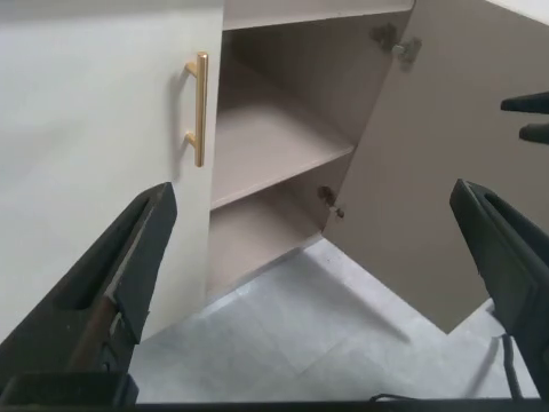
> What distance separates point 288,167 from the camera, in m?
It's about 0.761 meters away.
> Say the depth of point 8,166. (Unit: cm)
34.8 centimeters, roughly.
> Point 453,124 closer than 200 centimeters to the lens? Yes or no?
Yes
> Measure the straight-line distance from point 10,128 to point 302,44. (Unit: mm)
Around 677 millimeters.
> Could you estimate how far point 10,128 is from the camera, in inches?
It's 12.9 inches away.
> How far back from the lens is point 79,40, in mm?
Its depth is about 314 millimeters.
